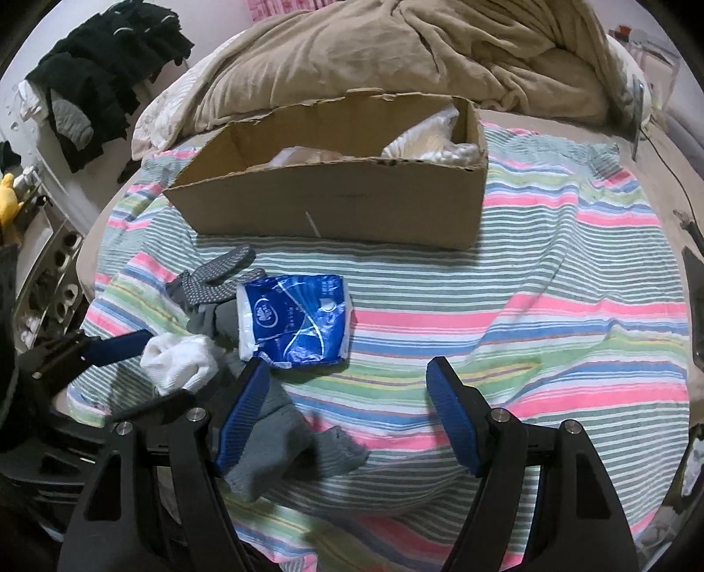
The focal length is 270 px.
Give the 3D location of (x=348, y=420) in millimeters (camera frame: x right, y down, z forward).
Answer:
(0, 84, 157)

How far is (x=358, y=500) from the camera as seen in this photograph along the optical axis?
124 millimetres

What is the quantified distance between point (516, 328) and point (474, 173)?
0.089 metres

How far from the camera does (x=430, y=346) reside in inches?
6.18

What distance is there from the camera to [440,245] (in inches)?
6.68

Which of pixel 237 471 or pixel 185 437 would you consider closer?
pixel 185 437

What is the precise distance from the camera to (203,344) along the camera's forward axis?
141mm

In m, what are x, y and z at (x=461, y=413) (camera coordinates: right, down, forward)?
(0.037, 0.041, 0.077)

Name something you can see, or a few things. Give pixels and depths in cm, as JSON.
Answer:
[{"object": "blue tissue pack", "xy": [295, 321], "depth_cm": 16.9}, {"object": "cardboard box", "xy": [343, 203], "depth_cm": 16.0}, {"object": "striped sheet", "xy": [550, 282], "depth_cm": 14.2}]

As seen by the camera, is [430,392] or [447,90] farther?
[447,90]

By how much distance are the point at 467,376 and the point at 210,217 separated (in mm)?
230

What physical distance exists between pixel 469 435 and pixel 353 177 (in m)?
0.132

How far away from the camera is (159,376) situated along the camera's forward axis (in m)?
0.124

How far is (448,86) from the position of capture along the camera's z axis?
341 millimetres

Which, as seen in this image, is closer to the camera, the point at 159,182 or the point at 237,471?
the point at 237,471

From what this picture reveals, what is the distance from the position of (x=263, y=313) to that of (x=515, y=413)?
0.518ft

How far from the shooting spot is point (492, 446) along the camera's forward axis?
62mm

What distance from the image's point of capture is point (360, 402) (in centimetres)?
16.1
